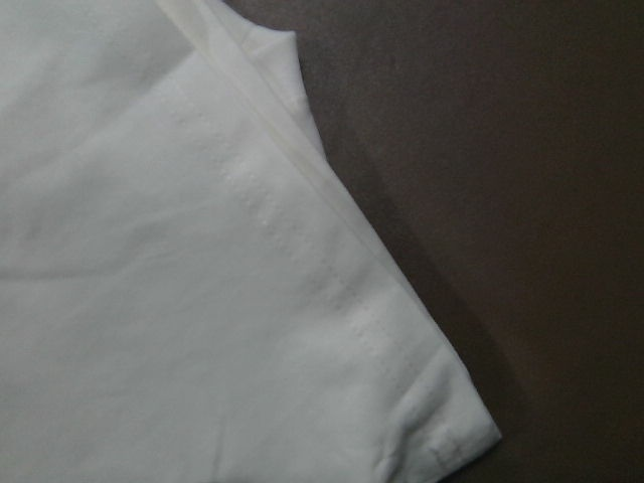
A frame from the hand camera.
Tell me the distance from the viewpoint to the spot at pixel x=519, y=458.
A) 14.7 cm
B) 10.4 cm
-> A
what depth is the spot at pixel x=401, y=143 at
A) 15.7 cm
B) 27.6 cm
-> A
Give me the direct distance from the spot at pixel x=96, y=234 to the spot at pixel x=453, y=419.
A) 12.8 cm
B) 35.4 cm
C) 21.3 cm
-> A
Need depth of the spot at pixel x=621, y=365 from the camera.
A) 14.9 cm
B) 7.0 cm
C) 1.5 cm
D) 3.3 cm
-> A
